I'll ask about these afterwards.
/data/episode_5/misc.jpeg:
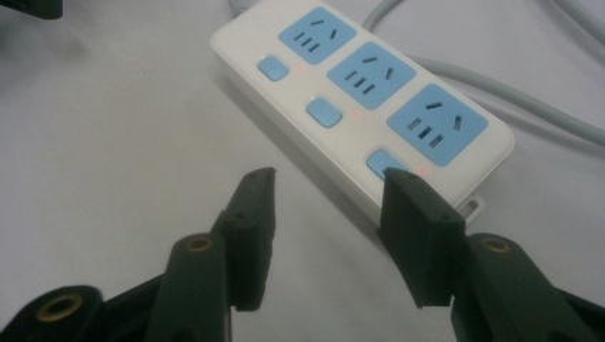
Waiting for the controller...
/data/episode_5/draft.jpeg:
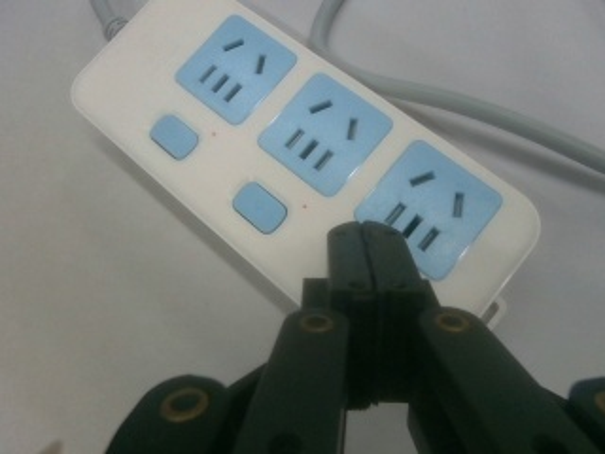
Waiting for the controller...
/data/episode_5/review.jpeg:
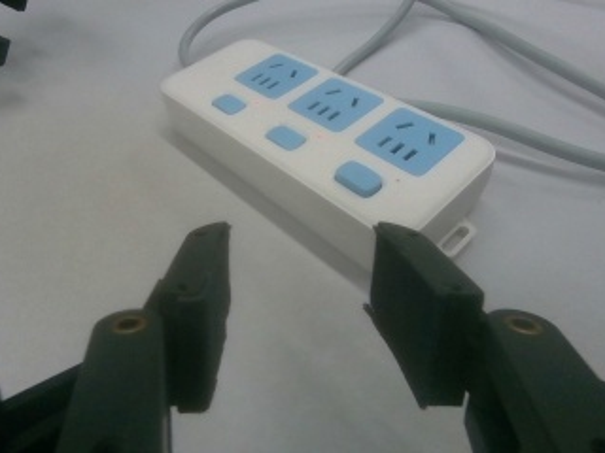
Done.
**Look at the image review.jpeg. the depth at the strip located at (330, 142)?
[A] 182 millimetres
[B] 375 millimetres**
A

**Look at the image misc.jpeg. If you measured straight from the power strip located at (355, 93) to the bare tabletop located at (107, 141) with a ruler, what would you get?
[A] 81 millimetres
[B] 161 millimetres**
B

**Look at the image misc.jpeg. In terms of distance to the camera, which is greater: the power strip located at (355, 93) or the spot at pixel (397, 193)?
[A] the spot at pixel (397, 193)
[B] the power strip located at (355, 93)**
B

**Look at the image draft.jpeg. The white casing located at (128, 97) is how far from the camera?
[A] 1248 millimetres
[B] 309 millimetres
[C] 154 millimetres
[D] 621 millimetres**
C

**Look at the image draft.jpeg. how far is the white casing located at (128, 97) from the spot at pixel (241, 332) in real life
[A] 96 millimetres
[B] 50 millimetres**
A

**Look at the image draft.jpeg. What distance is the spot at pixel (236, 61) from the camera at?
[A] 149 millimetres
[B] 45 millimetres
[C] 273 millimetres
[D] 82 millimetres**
A

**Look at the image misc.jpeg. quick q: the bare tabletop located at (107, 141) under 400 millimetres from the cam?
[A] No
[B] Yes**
B

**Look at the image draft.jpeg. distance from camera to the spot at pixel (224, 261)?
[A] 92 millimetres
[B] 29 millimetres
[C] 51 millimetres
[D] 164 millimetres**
D

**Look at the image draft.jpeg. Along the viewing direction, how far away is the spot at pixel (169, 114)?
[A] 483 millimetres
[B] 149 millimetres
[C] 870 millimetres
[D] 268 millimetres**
B

